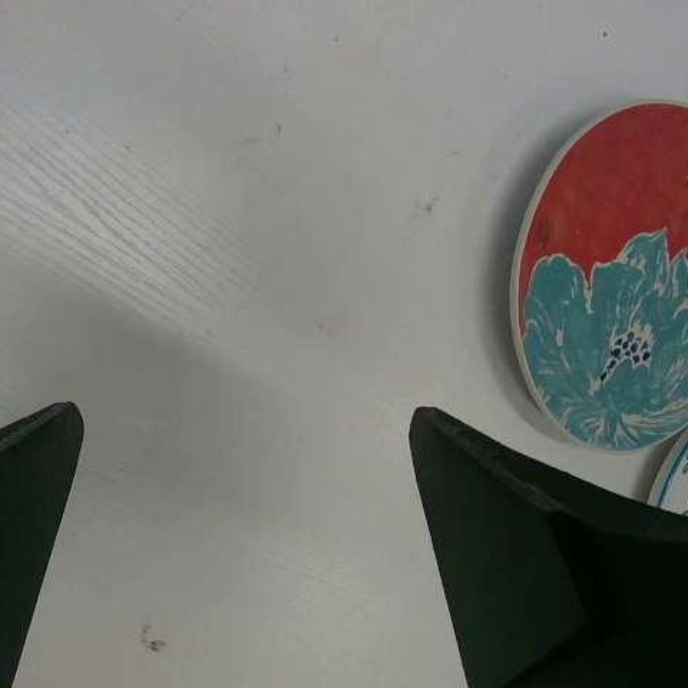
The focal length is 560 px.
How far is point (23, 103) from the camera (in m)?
0.230
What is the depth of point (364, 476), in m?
0.315
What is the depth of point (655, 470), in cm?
40.5
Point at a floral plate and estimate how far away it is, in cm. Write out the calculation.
Pixel: (632, 274)
Edge pixels: (619, 108), (619, 450)
Apparent size = 450 - 108 = 342 px
Actual size ≈ 20.7 cm
Depth = focal length * actual size / apparent size = 560 * 20.7 / 342 = 33.9 cm
